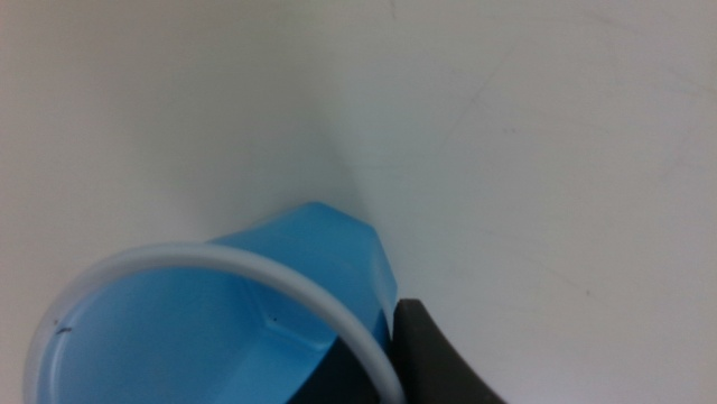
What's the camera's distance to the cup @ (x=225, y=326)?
~15.5 centimetres
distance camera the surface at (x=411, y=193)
~15.6 centimetres
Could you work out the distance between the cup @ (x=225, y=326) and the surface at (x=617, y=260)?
~12.5 centimetres
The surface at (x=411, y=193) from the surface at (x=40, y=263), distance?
~12.1 centimetres
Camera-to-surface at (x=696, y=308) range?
~16.5 centimetres
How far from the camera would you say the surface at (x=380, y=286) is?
~15.9 centimetres
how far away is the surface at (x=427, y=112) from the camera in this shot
~15.1 centimetres
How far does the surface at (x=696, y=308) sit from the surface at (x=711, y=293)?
~0.7 centimetres
